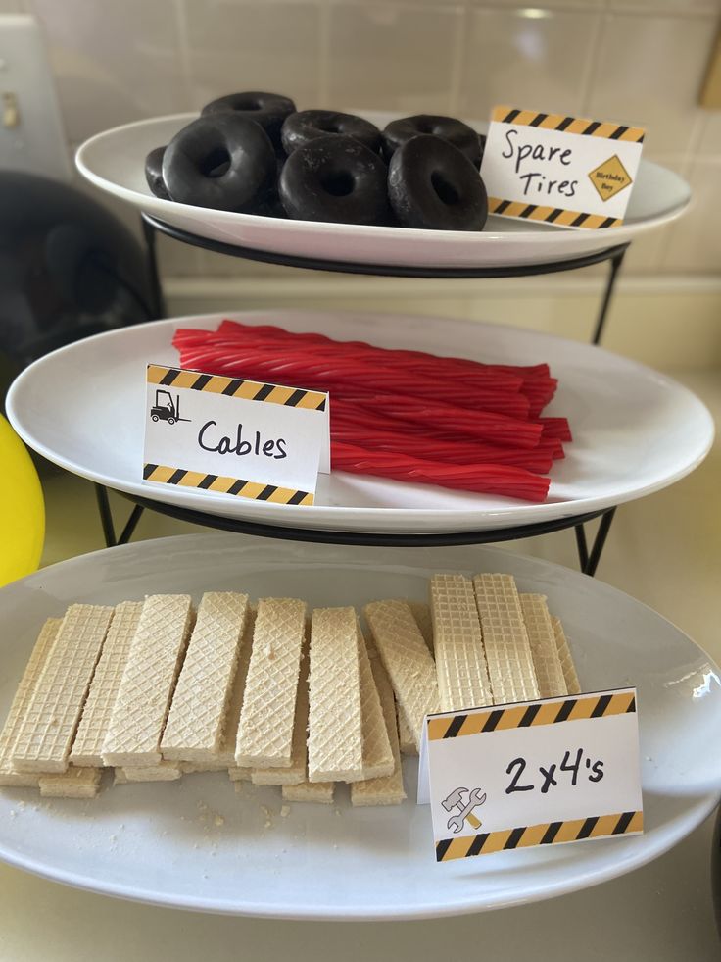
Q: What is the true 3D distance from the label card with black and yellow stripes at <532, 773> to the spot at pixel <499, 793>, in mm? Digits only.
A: 16
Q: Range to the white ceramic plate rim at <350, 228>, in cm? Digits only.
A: 52.4
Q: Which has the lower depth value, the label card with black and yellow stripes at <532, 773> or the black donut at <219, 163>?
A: label card with black and yellow stripes
